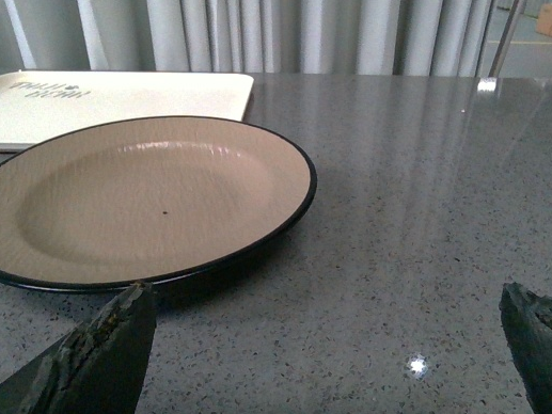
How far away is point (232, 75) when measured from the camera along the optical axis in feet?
2.170

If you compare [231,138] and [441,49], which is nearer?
[231,138]

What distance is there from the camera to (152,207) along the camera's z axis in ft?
0.996

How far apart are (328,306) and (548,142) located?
14.32 inches

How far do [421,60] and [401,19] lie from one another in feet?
0.238

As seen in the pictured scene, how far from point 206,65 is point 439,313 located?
59.2 centimetres

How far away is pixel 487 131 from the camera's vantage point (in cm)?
48.3

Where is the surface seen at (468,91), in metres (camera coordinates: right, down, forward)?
(0.286, -0.173, 0.621)

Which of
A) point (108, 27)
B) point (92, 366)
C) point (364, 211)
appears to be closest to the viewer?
point (92, 366)

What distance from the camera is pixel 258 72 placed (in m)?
0.695

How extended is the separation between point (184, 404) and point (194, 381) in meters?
0.013

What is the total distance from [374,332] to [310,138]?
10.84 inches

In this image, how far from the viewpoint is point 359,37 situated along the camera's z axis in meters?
0.696

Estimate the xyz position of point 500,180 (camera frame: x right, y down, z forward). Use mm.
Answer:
(204, -24, 380)

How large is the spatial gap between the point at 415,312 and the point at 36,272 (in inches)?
7.89

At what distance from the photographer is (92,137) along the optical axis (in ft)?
1.132

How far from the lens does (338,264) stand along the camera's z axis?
0.278 meters

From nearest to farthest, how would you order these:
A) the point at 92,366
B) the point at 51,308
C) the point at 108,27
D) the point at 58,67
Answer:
the point at 92,366 < the point at 51,308 < the point at 108,27 < the point at 58,67

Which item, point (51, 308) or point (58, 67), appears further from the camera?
point (58, 67)

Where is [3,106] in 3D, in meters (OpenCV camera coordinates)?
(-0.353, -0.131, 0.552)

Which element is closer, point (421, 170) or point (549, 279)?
point (549, 279)

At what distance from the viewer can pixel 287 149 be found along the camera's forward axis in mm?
321

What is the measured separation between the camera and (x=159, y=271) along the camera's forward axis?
0.679ft
